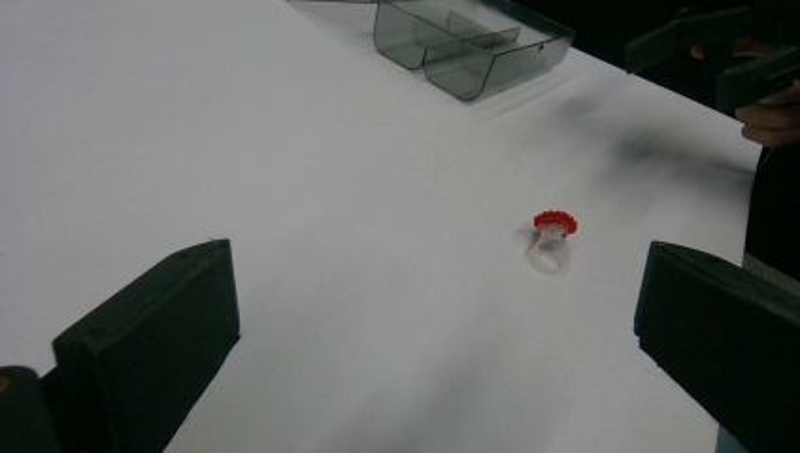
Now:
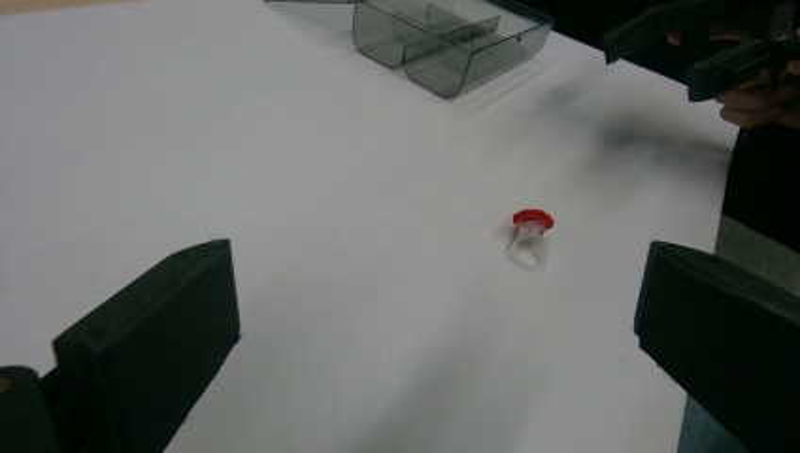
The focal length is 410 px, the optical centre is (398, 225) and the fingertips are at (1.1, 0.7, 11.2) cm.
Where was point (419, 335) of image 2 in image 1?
[434, 334]
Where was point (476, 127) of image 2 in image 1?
[495, 132]
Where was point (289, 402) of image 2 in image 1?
[293, 399]
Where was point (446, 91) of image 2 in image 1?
[465, 95]
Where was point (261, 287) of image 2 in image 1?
[262, 287]
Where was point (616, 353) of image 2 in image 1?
[642, 365]
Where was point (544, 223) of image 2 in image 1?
[567, 226]
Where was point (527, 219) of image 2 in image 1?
[549, 221]
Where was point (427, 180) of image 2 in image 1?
[444, 180]
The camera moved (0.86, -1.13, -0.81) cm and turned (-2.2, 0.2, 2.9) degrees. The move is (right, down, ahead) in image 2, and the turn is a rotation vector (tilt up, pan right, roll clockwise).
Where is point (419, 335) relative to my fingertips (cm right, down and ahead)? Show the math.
Match in image 1: (434, 334)
Lens distortion: small
Without the rotation = (434, 334) rotated by (2.2, -0.2, -2.9) degrees = (437, 315)
Parallax in y = 315 − 335 = -20 px
Pixels from centre = 315 − 225 = 90 px
Depth = (focal length × move down − pixels from centre × move ahead) / parallax = (410 × (-1.13) − 90 × (-0.81)) / (-20) = (-463.3 − (-72.9)) / (-20) = -390.4 / (-20) = 19.5 cm
Right of the camera = (x − centre x) × depth / focal length = (419 − 398) × 19.5 / 410 = 1.0 cm
Down from the camera = (y − centre y) × depth / focal length = (335 − 225) × 19.5 / 410 = 5.2 cm
Offset = (right, down, depth) − fingertips = (1.0, 5.2, 19.5) − (1.1, 0.7, 11.2) = (-0.1, 4.5, 8.3) cm
Between the fingers? no
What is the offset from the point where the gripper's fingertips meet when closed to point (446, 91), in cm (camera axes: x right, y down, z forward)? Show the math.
Match in image 1: (465, 95)
Lens distortion: small
Without the rotation = (465, 95) rotated by (2.2, -0.2, -2.9) degrees = (457, 74)
Parallax in y = 74 − 91 = -17 px
Pixels from centre = 74 − 225 = -151 px
Depth = (focal length × move down − pixels from centre × move ahead) / parallax = (410 × (-1.13) − (-151) × (-0.81)) / (-17) = (-463.3 − 122.31) / (-17) = -585.61 / (-17) = 34.4 cm
Right of the camera = (x − centre x) × depth / focal length = (446 − 398) × 34.4 / 410 = 4.0 cm
Down from the camera = (y − centre y) × depth / focal length = (91 − 225) × 34.4 / 410 = -11.2 cm
Offset = (right, down, depth) − fingertips = (4.0, -11.2, 34.4) − (1.1, 0.7, 11.2) = (2.9, -11.9, 23.2) cm
Between the fingers? no
